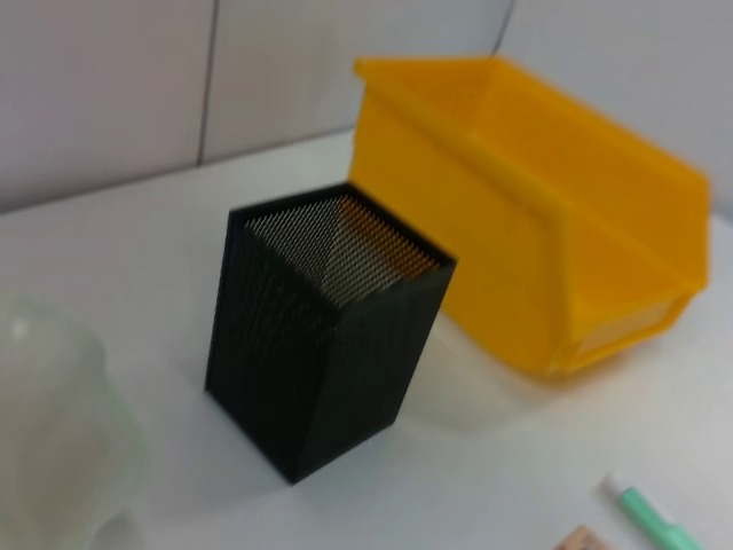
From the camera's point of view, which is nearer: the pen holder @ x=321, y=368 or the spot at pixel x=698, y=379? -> pen holder @ x=321, y=368
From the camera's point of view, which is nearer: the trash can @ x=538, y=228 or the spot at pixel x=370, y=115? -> trash can @ x=538, y=228
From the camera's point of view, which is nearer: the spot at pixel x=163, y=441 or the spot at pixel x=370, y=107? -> spot at pixel x=163, y=441
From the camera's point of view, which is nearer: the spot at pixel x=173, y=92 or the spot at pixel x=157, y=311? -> spot at pixel x=157, y=311
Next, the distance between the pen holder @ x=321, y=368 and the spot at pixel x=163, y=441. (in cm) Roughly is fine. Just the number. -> 9
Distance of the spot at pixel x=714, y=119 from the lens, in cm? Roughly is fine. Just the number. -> 69
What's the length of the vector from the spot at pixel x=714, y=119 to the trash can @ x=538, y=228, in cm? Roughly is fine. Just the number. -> 43
